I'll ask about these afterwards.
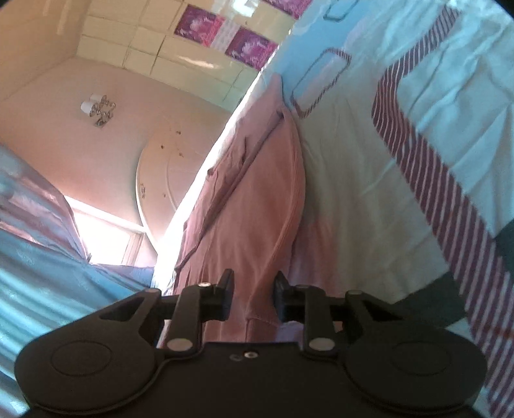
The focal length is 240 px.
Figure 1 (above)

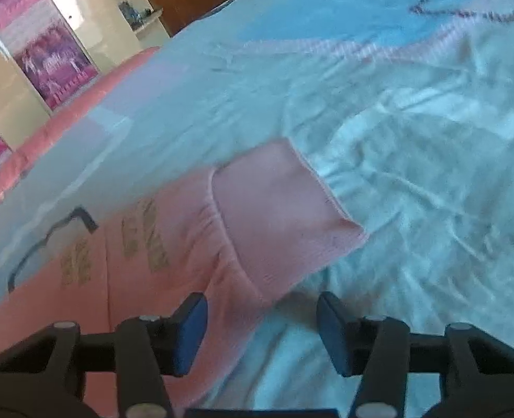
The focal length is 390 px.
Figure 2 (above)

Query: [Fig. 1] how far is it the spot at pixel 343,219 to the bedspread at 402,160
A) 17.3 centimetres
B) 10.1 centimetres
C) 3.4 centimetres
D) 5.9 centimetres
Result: D
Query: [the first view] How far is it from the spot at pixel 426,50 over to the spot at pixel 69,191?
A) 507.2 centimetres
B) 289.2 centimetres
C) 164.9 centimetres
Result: C
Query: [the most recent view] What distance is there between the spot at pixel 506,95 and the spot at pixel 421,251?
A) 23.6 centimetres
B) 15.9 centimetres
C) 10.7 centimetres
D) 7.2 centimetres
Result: C
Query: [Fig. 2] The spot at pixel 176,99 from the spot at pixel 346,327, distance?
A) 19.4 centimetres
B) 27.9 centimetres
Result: B
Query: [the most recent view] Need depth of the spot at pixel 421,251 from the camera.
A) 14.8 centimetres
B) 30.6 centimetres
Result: A
